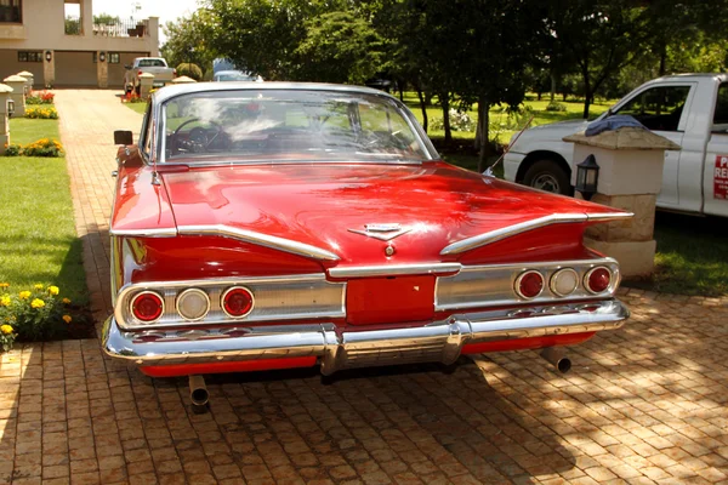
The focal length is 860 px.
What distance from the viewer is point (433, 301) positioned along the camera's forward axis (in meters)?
3.82

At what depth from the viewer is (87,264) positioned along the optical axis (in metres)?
7.43

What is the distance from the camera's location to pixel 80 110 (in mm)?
27734

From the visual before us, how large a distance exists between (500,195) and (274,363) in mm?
1606

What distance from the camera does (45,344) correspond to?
5.52 metres

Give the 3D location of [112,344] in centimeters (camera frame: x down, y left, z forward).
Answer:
(42, 103, 351)

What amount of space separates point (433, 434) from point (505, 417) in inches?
18.5

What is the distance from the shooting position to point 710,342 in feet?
19.6

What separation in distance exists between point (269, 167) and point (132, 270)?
1543 mm

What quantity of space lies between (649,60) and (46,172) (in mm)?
13774

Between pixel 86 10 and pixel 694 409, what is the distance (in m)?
47.7

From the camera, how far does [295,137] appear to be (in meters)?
5.35

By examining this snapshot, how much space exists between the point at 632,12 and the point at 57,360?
1421cm

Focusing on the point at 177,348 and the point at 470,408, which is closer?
the point at 177,348

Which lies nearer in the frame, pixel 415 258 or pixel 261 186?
pixel 415 258

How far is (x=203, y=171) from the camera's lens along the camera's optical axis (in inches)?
190

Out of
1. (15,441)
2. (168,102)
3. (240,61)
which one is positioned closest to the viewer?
(15,441)

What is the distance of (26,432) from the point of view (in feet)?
14.0

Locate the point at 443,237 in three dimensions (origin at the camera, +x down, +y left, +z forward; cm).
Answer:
(-2, -36, 383)

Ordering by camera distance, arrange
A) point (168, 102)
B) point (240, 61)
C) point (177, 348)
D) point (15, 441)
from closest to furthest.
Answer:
point (177, 348)
point (15, 441)
point (168, 102)
point (240, 61)

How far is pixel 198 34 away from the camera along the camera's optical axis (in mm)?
23828

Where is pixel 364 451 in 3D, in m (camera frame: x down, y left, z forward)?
(1.02, 0.00, 4.19)

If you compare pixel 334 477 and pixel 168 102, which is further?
pixel 168 102
